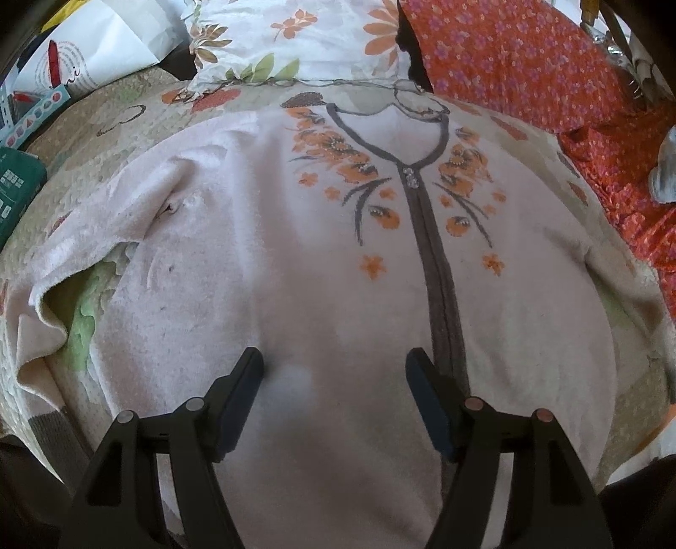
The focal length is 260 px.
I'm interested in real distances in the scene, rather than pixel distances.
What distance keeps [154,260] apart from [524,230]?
0.306 m

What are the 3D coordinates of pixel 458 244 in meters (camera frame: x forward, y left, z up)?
(0.175, -0.091, 0.028)

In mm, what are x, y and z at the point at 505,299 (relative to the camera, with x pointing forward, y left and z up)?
(152, -117, -11)

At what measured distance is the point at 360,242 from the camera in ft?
0.560

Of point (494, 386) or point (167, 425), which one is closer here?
point (167, 425)

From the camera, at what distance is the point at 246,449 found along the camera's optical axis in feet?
0.320

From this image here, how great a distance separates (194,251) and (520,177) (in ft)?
1.173

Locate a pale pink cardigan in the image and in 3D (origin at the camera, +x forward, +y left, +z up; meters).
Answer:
[296, 254], at (0.161, 0.024, 0.018)

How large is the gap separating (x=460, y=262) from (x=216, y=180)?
0.685 ft

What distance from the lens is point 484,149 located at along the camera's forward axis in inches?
10.47

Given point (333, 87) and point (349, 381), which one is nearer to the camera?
point (349, 381)

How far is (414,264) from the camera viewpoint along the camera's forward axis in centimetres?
16.3

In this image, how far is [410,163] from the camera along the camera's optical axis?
228mm

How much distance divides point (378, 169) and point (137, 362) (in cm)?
23.9

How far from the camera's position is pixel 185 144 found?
218mm

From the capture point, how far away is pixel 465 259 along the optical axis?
168 mm

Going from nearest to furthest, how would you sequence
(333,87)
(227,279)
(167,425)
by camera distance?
(167,425)
(227,279)
(333,87)

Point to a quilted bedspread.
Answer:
(85, 139)

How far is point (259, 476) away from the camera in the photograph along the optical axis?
0.091 meters
